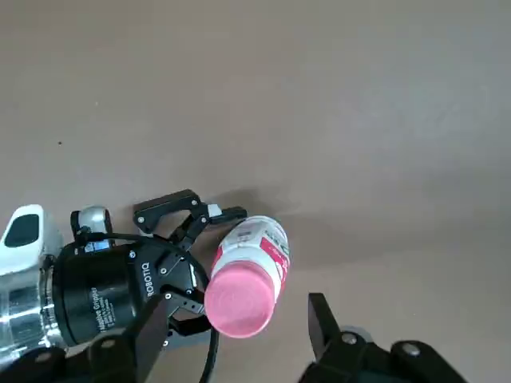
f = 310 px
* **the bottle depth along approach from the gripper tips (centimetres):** 2.6
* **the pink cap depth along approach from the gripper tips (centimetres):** 1.2
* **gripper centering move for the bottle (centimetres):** 0.5 to the right, 0.9 up
